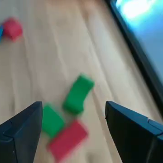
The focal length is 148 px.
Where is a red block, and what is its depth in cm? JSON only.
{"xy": [68, 135], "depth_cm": 20.6}
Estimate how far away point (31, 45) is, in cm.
27.9
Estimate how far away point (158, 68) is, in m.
1.784
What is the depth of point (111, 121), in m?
0.095
